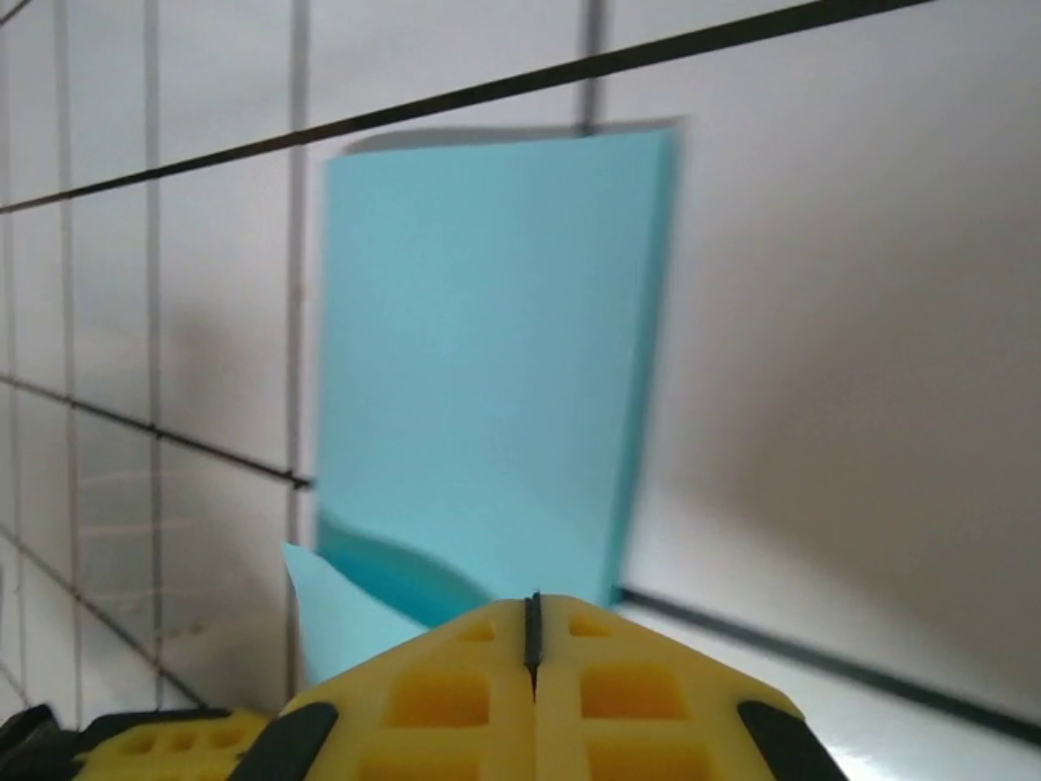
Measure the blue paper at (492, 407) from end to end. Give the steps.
Real size ≈ 9.9 cm
Opposite edges: (486, 592), (501, 143)
Apparent size = sqrt((501 - 486)^2 + (592 - 143)^2) = 449 px
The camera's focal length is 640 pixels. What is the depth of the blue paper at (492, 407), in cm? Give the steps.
Distance = focal length * real size / apparent size = 640 * 9.9 / 449 = 14.1 cm
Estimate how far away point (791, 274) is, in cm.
10.1
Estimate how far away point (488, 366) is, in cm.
14.2
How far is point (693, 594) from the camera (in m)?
0.115
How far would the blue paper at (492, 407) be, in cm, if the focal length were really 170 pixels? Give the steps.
Distance = focal length * real size / apparent size = 170 * 9.9 / 449 = 3.7 cm
